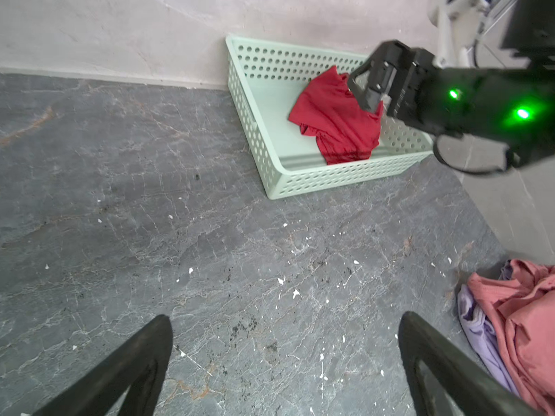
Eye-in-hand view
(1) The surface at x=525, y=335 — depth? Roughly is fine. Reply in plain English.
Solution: Depth: 32 centimetres.
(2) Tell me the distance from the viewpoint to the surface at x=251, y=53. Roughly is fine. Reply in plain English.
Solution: It's about 40 centimetres away.
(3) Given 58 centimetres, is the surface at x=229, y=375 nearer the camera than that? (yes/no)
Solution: yes
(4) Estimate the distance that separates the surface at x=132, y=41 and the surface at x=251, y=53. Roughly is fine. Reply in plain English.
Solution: Straight line: 18 centimetres.
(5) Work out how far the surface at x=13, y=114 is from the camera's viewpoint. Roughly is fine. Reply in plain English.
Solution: The camera is 29 centimetres from the surface at x=13, y=114.
